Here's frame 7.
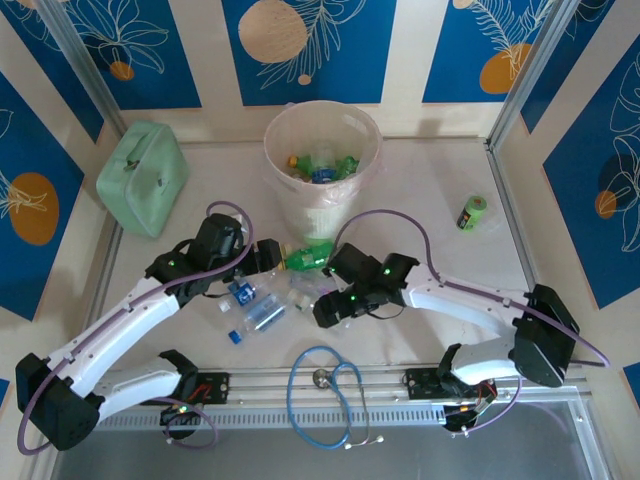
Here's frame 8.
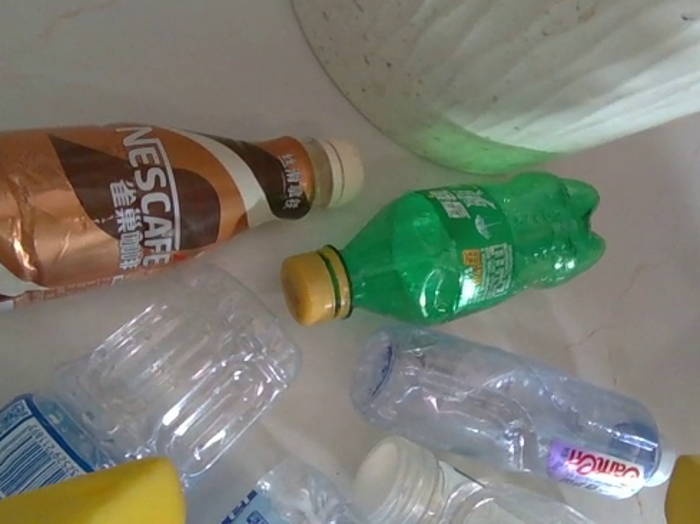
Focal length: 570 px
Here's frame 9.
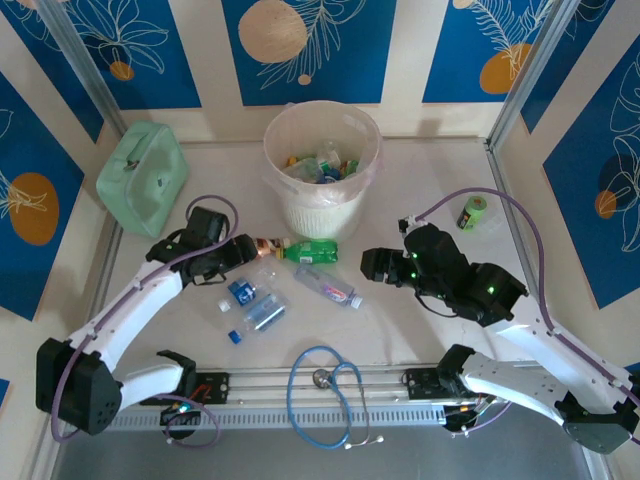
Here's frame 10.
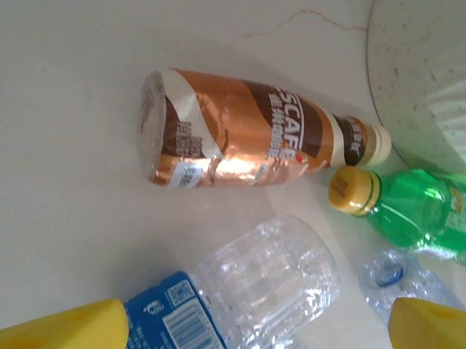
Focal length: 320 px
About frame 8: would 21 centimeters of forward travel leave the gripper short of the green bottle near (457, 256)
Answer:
no
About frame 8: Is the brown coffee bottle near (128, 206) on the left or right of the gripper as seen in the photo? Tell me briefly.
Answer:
It's left for the brown coffee bottle near (128, 206).
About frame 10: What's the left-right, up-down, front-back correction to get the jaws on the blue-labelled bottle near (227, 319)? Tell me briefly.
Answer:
1.4 centimeters to the left, 4.9 centimeters down and 4.4 centimeters forward, relative to the hand.
